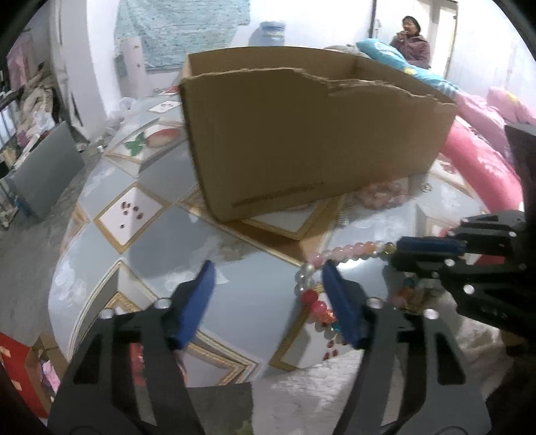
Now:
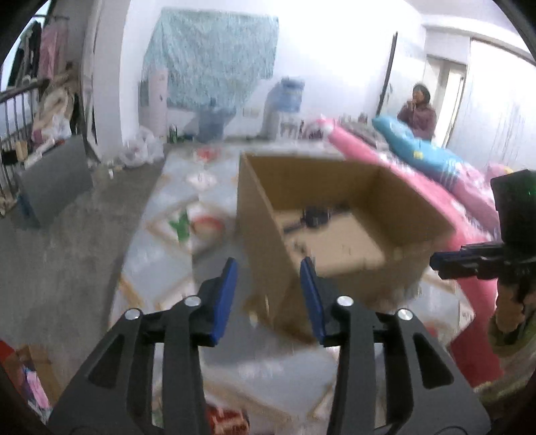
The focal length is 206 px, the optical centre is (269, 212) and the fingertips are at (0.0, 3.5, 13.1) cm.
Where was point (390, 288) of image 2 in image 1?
[389, 175]
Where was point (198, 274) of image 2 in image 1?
[142, 179]
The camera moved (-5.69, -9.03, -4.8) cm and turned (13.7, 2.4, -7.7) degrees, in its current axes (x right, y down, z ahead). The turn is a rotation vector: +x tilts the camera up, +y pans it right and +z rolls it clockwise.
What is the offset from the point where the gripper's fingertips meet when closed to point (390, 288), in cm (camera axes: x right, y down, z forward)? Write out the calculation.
In image 1: (389, 175)
Lens distortion: too large to triangulate
Estimated depth ~ 23.5 cm
Right of the camera ~ 16.8 cm
Down from the camera ~ 10.5 cm
From the fingertips = (right, down, depth) - fingertips = (16.8, 10.5, 23.5) - (0.0, 3.5, 13.1) = (16.8, 7.0, 10.4) cm
If I closed now, would that point be between the fingertips? no
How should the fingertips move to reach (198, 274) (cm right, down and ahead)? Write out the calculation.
In image 1: (142, 179)
Lens distortion: too large to triangulate
Estimated depth ~ 24.6 cm
Right of the camera ~ -9.2 cm
Down from the camera ~ 8.0 cm
From the fingertips = (right, down, depth) - fingertips = (-9.2, 8.0, 24.6) - (0.0, 3.5, 13.1) = (-9.2, 4.5, 11.5) cm
If I closed now, would that point be between the fingertips? no
